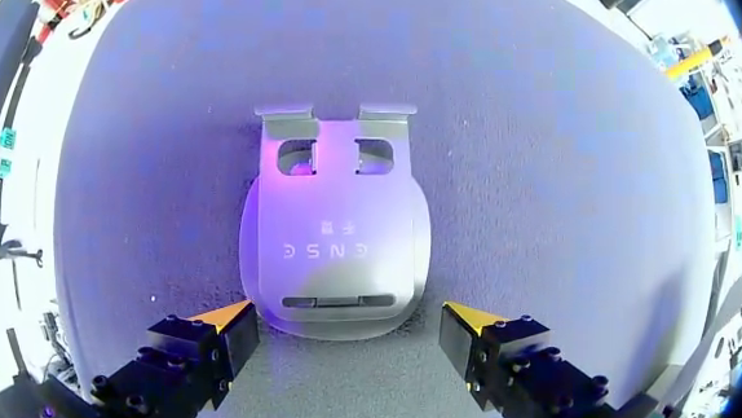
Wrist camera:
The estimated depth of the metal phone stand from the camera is 98 mm.
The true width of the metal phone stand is 84 mm.
